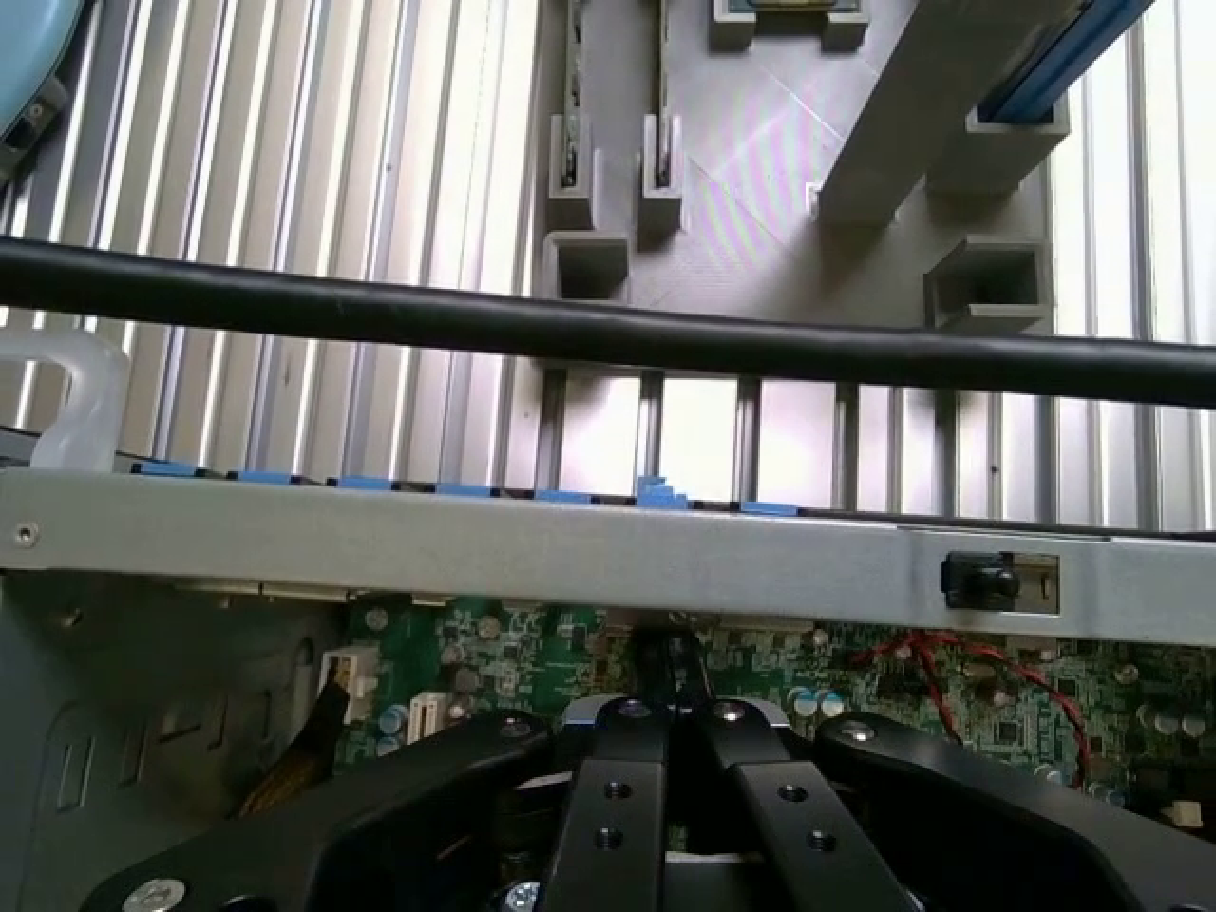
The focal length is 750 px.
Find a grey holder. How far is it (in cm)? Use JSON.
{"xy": [990, 285], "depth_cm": 28.4}
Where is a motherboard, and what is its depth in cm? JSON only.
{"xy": [470, 654], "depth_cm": 27.1}
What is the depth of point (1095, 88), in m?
0.32
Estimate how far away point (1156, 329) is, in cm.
30.3
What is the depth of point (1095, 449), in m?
0.30
